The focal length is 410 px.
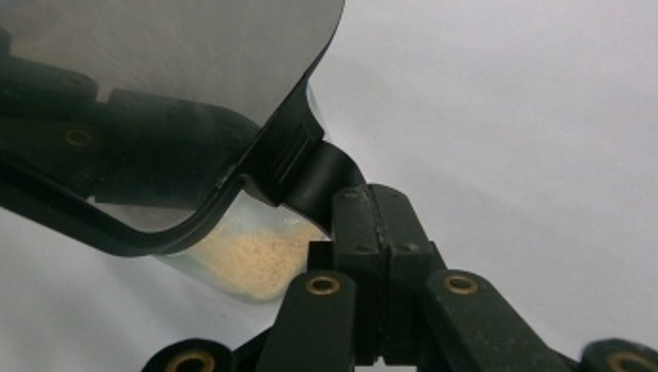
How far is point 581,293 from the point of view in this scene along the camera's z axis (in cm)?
13.6

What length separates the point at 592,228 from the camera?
145mm

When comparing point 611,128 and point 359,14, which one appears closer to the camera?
point 611,128

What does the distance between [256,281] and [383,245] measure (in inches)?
4.15

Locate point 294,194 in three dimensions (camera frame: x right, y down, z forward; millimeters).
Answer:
(-8, 2, 93)

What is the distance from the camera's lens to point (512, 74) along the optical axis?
0.606ft

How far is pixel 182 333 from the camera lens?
0.168 meters

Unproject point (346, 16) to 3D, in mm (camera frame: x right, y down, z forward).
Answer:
(10, -95, 233)

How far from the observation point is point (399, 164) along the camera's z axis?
0.587 feet

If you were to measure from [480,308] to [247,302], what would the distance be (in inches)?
4.80

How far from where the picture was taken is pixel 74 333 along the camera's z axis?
18.2cm

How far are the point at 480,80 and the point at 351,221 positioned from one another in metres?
0.135

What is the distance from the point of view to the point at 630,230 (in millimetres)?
141

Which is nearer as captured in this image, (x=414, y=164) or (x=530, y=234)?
(x=530, y=234)

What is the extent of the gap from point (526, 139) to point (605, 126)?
0.030m

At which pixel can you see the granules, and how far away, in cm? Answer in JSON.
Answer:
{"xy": [249, 257], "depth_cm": 17.6}

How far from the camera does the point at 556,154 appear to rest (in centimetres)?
16.1

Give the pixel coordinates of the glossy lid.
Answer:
(120, 65)

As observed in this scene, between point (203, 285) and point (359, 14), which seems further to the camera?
point (359, 14)
